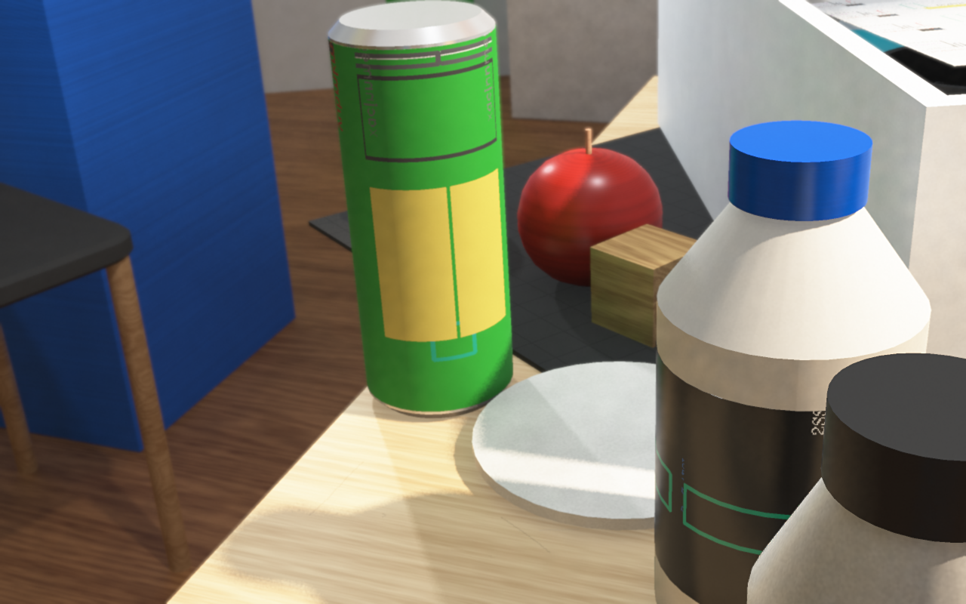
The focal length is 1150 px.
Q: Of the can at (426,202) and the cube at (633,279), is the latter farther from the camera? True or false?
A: true
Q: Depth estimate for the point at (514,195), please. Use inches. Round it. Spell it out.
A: twenty-three inches
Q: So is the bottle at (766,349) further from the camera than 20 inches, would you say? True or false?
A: false
